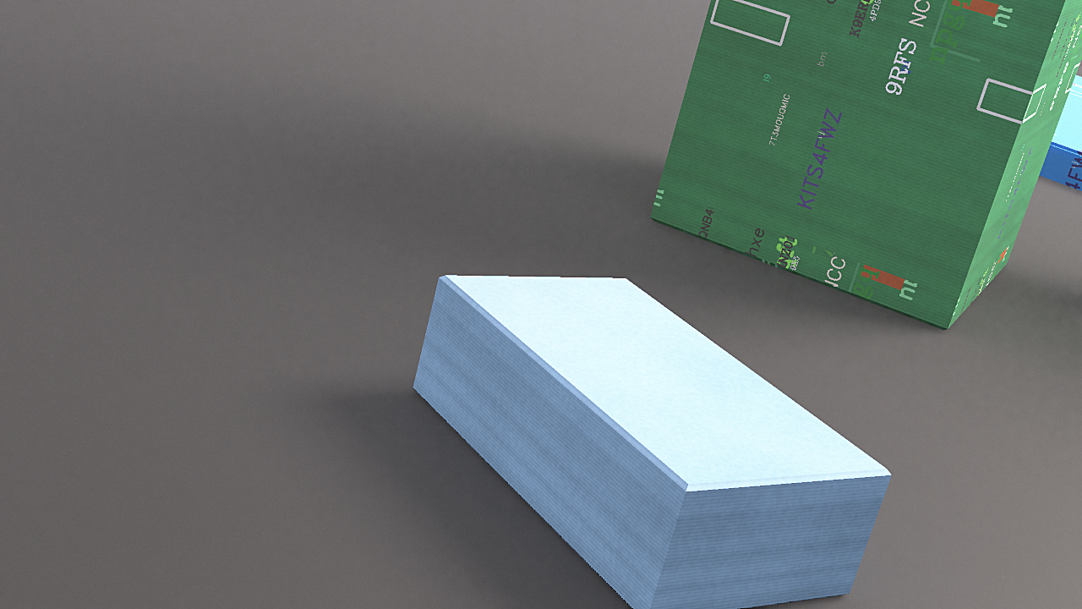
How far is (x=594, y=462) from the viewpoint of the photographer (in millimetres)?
198

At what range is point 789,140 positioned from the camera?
0.330 m

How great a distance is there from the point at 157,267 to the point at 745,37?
136 mm

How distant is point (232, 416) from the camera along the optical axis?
0.701ft

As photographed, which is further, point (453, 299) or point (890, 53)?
point (890, 53)

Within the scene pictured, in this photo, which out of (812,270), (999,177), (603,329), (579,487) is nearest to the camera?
(579,487)

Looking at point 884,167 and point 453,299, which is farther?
point 884,167

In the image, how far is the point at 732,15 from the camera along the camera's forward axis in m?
0.330

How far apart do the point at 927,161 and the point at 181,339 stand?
0.159m

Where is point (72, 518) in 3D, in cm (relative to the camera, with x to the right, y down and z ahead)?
(-5.3, 2.4, 18.1)

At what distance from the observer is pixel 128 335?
229 millimetres

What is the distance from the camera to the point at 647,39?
0.554 m

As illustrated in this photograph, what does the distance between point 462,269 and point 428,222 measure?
24 millimetres

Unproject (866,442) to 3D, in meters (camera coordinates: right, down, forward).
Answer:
(0.053, 0.022, 0.259)

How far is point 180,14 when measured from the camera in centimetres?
42.0

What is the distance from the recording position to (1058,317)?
35.5cm

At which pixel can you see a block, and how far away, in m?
(647, 443), 0.191 m

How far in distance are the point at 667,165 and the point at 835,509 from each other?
155 mm
